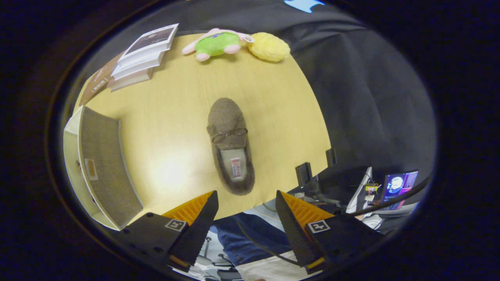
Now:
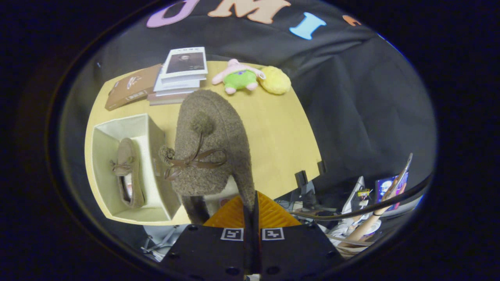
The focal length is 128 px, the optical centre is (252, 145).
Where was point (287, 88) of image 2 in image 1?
[285, 54]
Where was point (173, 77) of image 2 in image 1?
[130, 56]
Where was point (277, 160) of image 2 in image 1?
[271, 150]
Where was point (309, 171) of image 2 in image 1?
[314, 162]
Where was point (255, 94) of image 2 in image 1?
[241, 61]
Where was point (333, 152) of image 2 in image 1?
[342, 137]
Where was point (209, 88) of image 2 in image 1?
[179, 60]
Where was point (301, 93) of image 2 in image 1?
[304, 66]
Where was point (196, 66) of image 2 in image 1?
[159, 39]
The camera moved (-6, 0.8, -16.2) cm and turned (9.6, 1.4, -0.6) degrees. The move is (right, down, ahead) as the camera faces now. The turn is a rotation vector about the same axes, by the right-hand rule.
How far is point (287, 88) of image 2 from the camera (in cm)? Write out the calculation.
Match in image 1: (285, 54)
Lens distortion: too large to triangulate
Depth by eye ~ 56.4 cm
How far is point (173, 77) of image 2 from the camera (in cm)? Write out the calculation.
Match in image 1: (130, 56)
Lens distortion: too large to triangulate
Depth by eye ~ 31.1 cm
